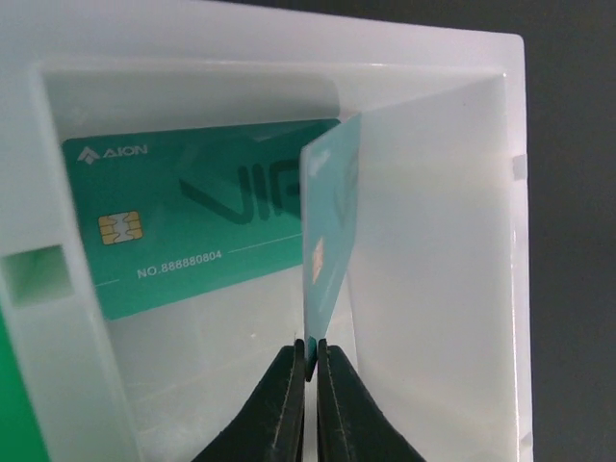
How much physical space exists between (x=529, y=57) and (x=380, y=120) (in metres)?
0.172

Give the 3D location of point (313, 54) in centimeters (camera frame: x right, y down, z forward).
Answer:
(0.1, -3.2, 6.7)

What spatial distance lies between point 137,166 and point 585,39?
1.068 ft

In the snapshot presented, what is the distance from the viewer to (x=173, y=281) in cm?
12.1

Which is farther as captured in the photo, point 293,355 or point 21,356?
point 293,355

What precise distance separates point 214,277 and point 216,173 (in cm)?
3.5

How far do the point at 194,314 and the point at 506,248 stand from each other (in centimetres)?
10.2

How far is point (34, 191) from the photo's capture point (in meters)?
0.047

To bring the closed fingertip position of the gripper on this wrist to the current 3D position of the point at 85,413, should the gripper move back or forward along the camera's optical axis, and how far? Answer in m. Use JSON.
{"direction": "back", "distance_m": 0.044}

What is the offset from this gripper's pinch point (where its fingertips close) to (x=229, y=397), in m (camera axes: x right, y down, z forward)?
(-0.031, 0.030, 0.049)

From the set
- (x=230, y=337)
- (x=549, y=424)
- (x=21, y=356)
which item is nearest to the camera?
(x=21, y=356)

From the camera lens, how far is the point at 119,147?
10.5 centimetres

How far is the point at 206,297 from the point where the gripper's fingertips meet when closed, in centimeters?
5.3

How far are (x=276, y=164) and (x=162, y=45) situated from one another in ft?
0.275

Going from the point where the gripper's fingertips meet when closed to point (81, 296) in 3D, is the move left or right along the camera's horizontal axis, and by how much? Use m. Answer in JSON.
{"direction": "left", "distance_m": 0.032}

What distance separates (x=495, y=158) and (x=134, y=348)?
0.408 feet

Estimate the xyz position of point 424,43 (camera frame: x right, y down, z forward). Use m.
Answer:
(0.026, -0.042, 0.082)

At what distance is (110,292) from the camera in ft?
0.362

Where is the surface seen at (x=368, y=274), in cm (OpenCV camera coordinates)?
(2.5, 1.7, 15.8)

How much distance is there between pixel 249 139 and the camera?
0.130 meters

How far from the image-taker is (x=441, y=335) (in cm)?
13.1

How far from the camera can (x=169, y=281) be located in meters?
0.121

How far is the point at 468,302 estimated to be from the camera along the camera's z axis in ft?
0.393

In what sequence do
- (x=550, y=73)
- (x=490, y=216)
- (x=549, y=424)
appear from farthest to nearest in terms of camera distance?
(x=549, y=424) > (x=550, y=73) > (x=490, y=216)

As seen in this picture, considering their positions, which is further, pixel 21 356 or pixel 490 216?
pixel 490 216

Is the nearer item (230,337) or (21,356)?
(21,356)

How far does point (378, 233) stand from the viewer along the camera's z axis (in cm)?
14.9
